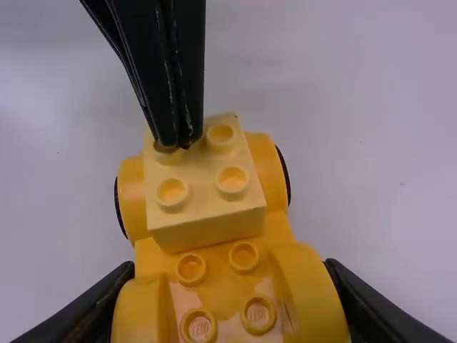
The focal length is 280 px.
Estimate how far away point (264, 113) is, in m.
0.150
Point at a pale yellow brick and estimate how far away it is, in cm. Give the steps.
Location: (201, 187)
Endpoints: (145, 195), (257, 170)
Apparent span = √((257 - 145)² + (195 - 170)²) = 115 px
True span ≈ 3.3 cm
Depth = focal length × true span / apparent span = 280 × 3.3 / 115 = 8.0 cm
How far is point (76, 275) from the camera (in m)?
0.104
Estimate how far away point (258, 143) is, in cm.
10.2
